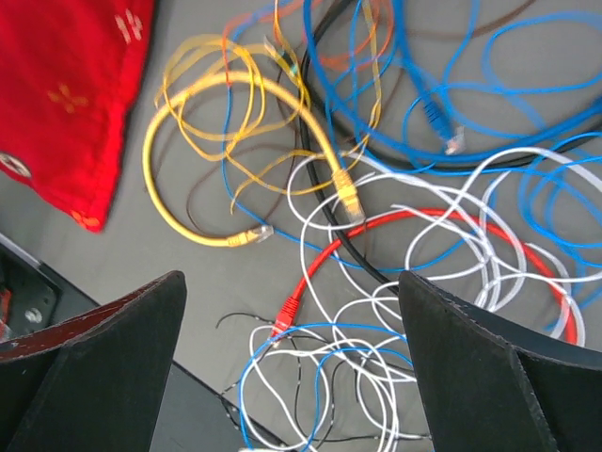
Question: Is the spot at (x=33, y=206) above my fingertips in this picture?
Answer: Yes.

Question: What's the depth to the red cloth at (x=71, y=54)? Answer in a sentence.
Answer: The red cloth lies at roughly 334 millimeters from the camera.

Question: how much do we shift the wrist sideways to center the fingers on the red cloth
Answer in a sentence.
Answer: To line the gripper up with the red cloth, it needs to move 206 millimeters to the left.

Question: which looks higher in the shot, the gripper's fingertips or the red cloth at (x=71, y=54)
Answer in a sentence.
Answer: In the shot, the red cloth at (x=71, y=54) appears higher than the gripper's fingertips.

